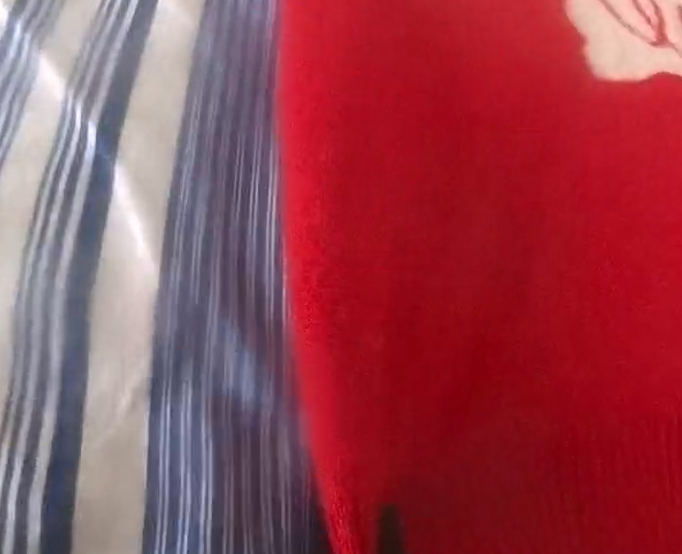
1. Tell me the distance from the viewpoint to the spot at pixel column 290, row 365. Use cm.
Around 12.8 cm
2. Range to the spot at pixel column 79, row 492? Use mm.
Around 105 mm
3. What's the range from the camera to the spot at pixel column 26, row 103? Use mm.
Around 140 mm
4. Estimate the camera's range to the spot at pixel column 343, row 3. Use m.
Around 0.178 m
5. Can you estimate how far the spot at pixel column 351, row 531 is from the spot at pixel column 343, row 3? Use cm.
Around 15.6 cm
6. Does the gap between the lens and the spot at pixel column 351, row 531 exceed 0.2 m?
Nope
